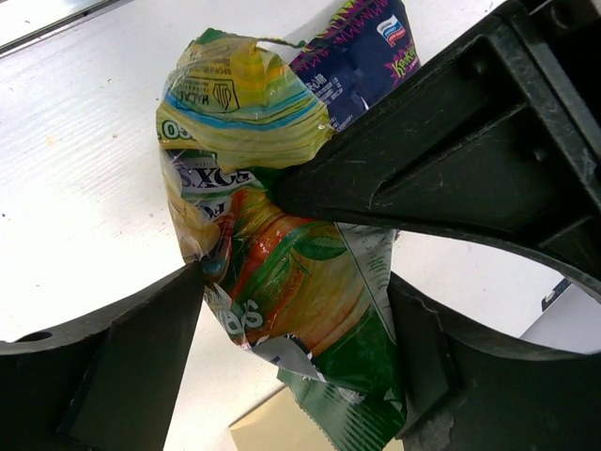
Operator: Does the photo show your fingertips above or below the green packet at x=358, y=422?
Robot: The fingertips appear above the green packet at x=358, y=422 in the photo.
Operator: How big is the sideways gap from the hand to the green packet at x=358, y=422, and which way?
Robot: To line the gripper up with the green packet at x=358, y=422, it needs to move 2.4 cm right.
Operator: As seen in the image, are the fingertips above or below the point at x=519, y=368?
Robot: The fingertips appear above the point at x=519, y=368 in the image.
